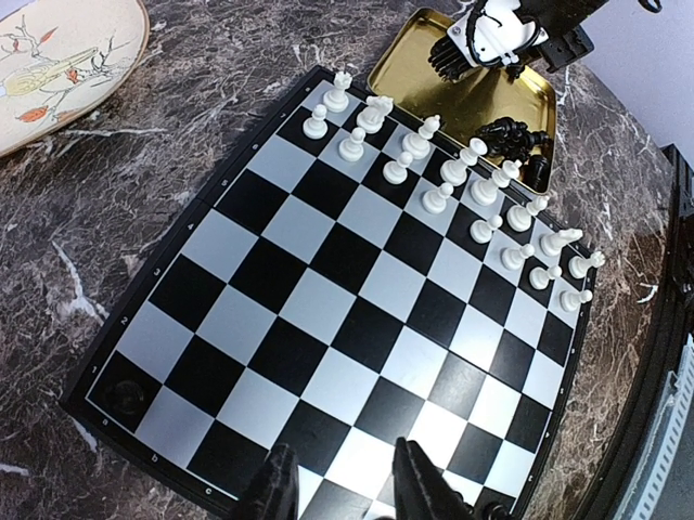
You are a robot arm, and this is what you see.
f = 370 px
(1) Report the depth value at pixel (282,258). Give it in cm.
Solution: approximately 20 centimeters
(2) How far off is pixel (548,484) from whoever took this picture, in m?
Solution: approximately 0.21 meters
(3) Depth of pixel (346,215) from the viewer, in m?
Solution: approximately 0.22 meters
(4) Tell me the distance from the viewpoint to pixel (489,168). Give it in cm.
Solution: approximately 26 centimeters
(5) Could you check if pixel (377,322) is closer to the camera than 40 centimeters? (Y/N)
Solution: Y
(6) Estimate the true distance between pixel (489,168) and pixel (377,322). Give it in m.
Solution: approximately 0.15 meters
